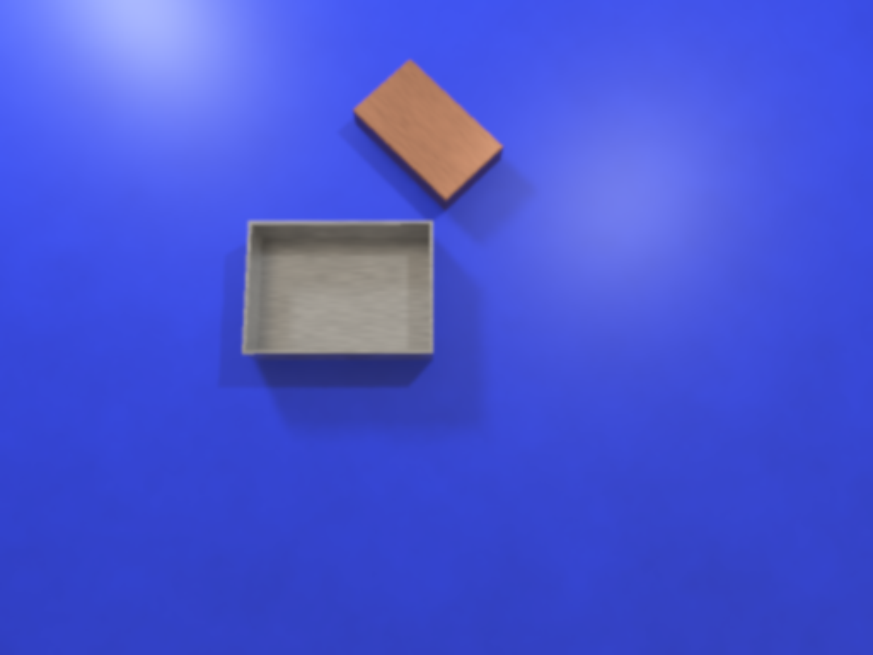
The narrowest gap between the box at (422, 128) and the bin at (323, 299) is 2.0 cm.
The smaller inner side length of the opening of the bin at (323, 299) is 8.5 cm.
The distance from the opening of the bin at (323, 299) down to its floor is 3.0 cm.
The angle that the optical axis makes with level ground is 80°.
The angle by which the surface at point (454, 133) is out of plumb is 90°.
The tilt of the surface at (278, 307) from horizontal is 0°.
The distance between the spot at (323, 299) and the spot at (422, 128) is 13.7 cm.
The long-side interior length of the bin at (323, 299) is 11.8 cm.
